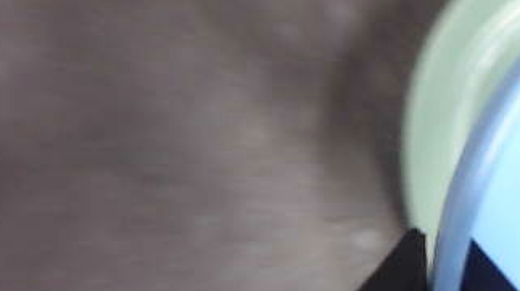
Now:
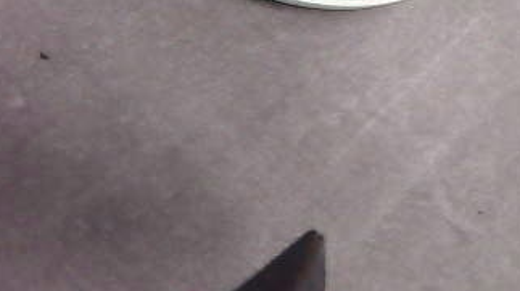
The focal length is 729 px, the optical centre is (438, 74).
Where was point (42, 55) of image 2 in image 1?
out of view
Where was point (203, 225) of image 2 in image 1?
out of view
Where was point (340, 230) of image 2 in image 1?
out of view
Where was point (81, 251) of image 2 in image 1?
out of view
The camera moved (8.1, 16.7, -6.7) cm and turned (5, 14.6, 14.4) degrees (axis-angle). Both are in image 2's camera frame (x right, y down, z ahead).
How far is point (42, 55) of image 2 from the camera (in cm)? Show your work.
Same point in image 1: out of view, so can't triangulate
Depth by eye ~ 28.7 cm
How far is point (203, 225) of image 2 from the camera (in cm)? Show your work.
Same point in image 1: out of view, so can't triangulate
Depth by eye ~ 28.6 cm
